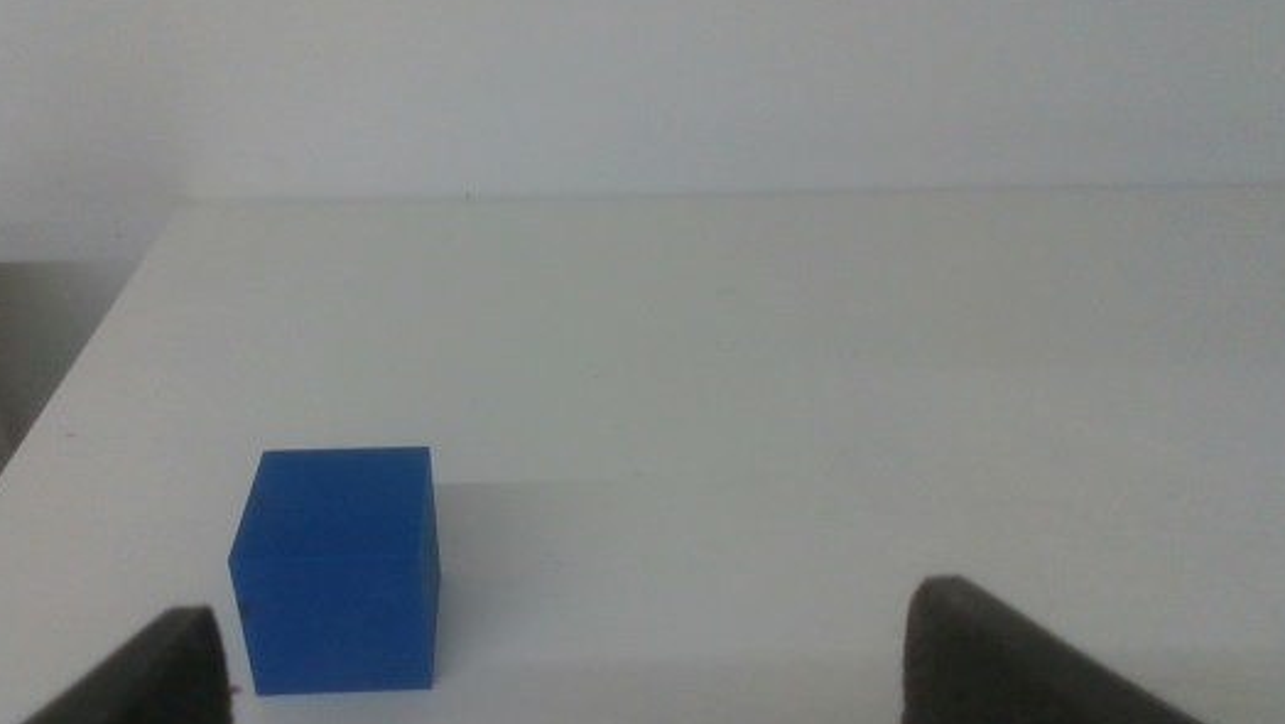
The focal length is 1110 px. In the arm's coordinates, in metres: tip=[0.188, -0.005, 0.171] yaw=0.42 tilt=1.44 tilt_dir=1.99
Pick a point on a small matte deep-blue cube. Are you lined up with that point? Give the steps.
Small matte deep-blue cube: pixel (337, 568)
Spot straight below the gripper: below the picture
Offset right in the picture ≈ -0.059 m
Offset up in the picture ≈ 0.150 m
Picture right, in the arm's axes = (cos(yaw), sin(yaw)) = (cos(0.42), sin(0.42)) = (0.913, 0.408)
Picture up, in the arm's axes = (-sin(yaw), cos(yaw)) = (-0.408, 0.913)
Move = offset right × picture right + offset up × picture up = -0.059 × (0.913, 0.408) + 0.150 × (-0.408, 0.913) = (-0.115, 0.113) m
Goal = tip + move = (0.188, -0.005) + (-0.115, 0.113) = (0.073, 0.108) m
Distance to move = √((-0.115)² + 0.113²) = 0.161 m
Lined up (within 0.02 m)? 0.161 ≥ 0.02, so no
